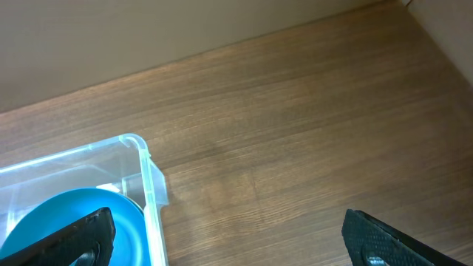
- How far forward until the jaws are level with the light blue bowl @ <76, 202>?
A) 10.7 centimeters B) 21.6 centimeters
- B
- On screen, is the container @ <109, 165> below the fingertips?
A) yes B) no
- B
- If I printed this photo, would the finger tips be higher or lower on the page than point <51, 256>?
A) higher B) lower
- A
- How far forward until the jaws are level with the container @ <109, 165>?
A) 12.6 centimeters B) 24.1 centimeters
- B
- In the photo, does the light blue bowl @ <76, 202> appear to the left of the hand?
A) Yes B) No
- A
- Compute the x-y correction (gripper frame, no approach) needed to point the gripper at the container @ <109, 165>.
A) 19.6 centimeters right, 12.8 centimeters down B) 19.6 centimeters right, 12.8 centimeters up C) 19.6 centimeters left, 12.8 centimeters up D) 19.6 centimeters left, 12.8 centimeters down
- D
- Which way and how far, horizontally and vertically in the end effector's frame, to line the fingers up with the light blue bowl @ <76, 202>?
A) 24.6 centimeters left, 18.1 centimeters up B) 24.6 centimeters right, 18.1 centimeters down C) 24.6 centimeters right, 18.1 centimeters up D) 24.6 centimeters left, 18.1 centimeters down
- D
